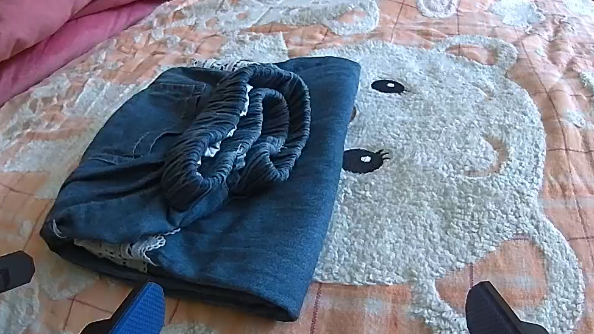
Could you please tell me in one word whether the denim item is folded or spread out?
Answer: Folded.
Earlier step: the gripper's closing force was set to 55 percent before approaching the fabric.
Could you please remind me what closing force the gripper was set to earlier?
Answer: The gripper's closing force was set to 55 percent.
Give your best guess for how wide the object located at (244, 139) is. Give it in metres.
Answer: 0.065 m.
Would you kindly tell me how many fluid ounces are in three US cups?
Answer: There are 24 US fluid ounces in three US cups.
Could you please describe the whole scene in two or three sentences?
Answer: A bundle of blue denim fabric with a gathered, ruffled strip on top and some white lacy trim lies on a soft orange and white bedspread. The bedspread has a fluffy white animal face with dark eyes on it, and some pink fabric is visible in the upper left corner. Dark and blue gripper parts can be seen along the bottom edge.
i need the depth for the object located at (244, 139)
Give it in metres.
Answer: 0.216 m.
